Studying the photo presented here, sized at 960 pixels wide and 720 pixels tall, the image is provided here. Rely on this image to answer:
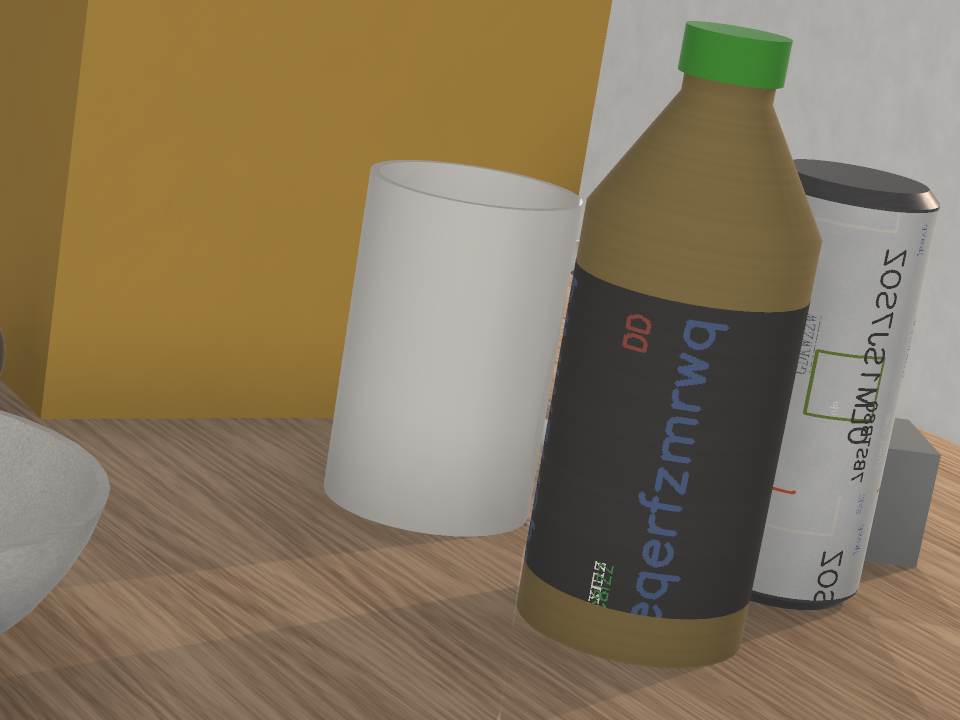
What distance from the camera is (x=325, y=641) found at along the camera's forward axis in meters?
0.618

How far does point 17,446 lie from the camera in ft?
1.996

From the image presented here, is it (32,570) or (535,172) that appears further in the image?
(535,172)

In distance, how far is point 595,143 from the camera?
5559 mm

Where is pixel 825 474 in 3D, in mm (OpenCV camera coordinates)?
(105, 35, 688)

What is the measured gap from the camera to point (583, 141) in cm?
84.0

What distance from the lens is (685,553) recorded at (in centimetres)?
63.0

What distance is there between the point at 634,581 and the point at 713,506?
3.1 cm

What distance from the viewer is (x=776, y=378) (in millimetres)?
628

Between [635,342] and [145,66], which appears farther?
[145,66]

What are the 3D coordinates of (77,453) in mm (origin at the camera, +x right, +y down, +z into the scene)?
(-106, 25, 592)

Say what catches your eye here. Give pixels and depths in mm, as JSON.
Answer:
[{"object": "mug", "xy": [450, 346], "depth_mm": 701}]

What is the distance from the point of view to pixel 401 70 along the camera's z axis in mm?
794

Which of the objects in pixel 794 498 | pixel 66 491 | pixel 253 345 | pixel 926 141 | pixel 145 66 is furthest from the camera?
pixel 926 141

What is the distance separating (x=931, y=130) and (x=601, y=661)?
13.123ft

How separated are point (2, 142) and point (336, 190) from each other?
122mm

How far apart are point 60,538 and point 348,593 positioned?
140mm

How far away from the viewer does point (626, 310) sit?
24.33 inches
